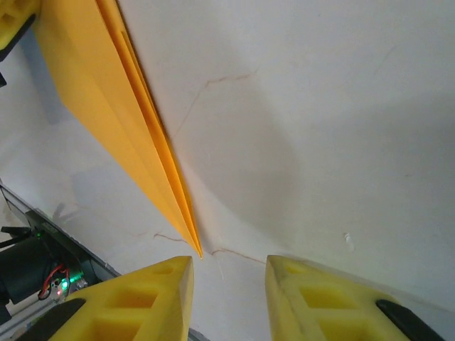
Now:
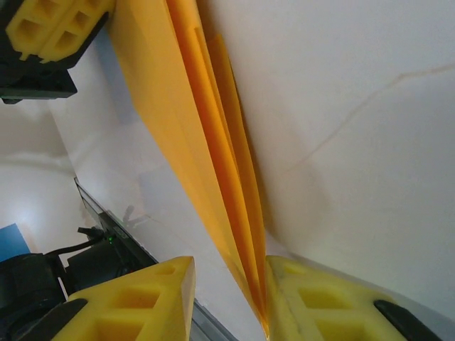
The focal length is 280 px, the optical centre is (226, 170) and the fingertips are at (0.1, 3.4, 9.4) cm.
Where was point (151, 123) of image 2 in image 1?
[83, 117]
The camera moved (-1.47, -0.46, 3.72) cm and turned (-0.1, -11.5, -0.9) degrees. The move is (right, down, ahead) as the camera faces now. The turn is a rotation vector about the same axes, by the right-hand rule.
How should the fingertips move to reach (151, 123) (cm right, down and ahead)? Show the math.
Match in image 1: (83, 117)
Lens distortion: small
Corrected for the turn = (83, 117) rotated by (0.1, 11.5, 0.9) degrees = (149, 119)
Shift in y = 119 - 123 = -4 px, too small to triangulate
Estimated depth ≈ 14.9 cm
Right of the camera = (x - centre x) * depth / focal length = (151 - 226) * 14.9 / 280 = -4.0 cm
Down from the camera = (y - centre y) * depth / focal length = (123 - 170) * 14.9 / 280 = -2.5 cm
Offset = (right, down, depth) - fingertips = (-4.0, -2.5, 14.9) - (0.1, 3.4, 9.4) = (-4.1, -5.9, 5.5) cm
Would closing now pinch that exact spot? no
